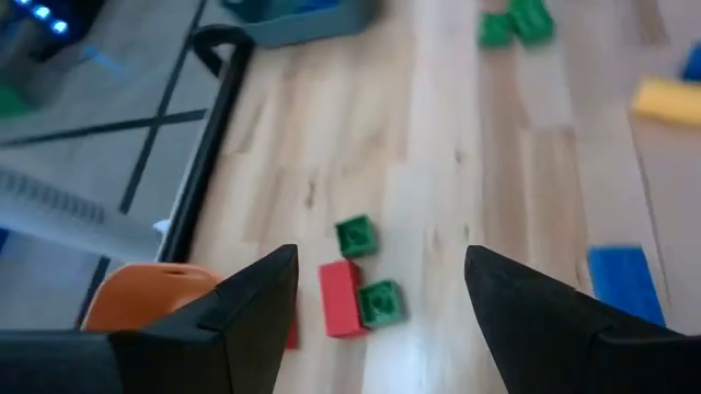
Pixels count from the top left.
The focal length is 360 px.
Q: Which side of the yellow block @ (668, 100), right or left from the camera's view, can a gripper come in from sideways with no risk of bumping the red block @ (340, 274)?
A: right
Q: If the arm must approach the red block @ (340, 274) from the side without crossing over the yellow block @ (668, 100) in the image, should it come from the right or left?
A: left
